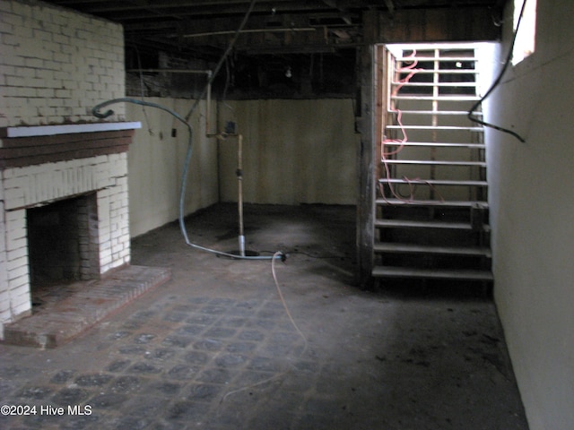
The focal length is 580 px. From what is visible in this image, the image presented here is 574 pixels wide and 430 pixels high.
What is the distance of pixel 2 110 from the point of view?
172 inches

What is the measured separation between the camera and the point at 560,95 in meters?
2.79

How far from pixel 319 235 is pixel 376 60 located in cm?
310

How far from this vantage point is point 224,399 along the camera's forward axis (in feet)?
12.0

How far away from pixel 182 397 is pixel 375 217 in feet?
10.3

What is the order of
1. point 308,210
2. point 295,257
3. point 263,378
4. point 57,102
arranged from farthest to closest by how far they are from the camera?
point 308,210
point 295,257
point 57,102
point 263,378

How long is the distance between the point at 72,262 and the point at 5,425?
8.49ft

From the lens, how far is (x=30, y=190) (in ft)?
15.4

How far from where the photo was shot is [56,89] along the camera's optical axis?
16.4 ft

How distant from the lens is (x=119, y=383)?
3859mm

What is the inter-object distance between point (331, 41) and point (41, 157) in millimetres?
3059

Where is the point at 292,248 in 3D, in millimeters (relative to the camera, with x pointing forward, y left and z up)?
(7512, -75, -435)

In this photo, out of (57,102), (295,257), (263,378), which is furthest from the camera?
(295,257)

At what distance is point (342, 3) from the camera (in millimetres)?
5125

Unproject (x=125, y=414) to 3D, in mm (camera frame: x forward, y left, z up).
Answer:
(3473, 968, -1194)

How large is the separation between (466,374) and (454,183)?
8.80ft

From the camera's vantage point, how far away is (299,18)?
5723mm

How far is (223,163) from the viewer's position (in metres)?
10.9

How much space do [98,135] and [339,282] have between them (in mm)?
2831

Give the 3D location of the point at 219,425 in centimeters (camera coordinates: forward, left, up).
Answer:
(336, 39, -122)

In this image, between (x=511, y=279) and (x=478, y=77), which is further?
(x=478, y=77)

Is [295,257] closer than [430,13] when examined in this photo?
No

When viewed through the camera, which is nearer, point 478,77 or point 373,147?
point 373,147
